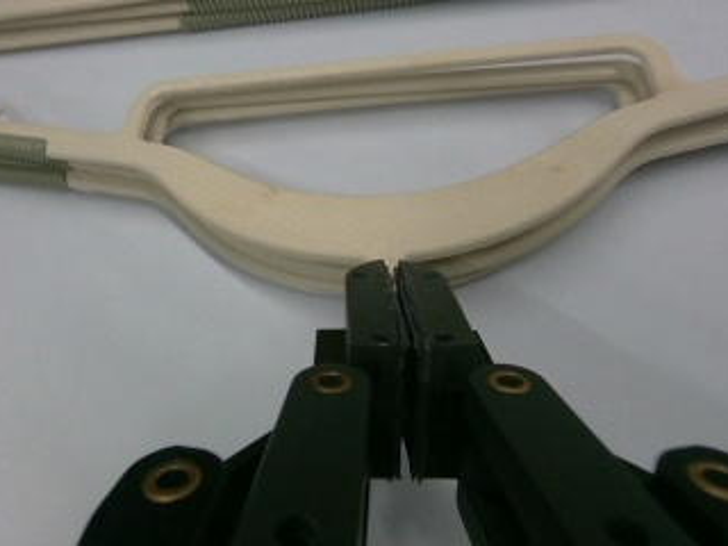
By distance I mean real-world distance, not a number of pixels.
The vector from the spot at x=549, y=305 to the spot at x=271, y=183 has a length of 8.6 cm.
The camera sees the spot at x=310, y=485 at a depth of 5.3 cm.
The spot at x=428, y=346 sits 7.3 cm from the camera.
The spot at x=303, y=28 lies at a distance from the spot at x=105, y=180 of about 9.1 cm.
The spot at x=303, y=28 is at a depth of 18.2 cm.
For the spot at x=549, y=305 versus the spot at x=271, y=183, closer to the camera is the spot at x=549, y=305.
